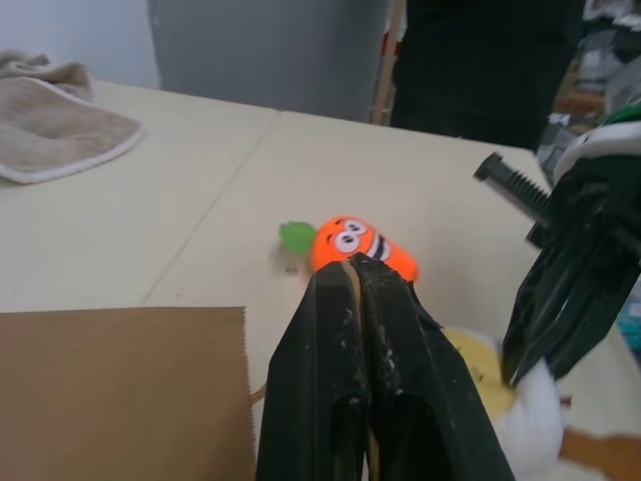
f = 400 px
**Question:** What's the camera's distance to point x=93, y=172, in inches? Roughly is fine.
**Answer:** 17 in

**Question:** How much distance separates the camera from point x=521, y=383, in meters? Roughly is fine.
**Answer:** 0.14 m

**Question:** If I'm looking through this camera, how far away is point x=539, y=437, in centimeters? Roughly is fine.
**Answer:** 13 cm

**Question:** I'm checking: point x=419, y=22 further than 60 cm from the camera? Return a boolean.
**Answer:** true

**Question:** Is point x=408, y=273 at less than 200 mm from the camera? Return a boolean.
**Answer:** false

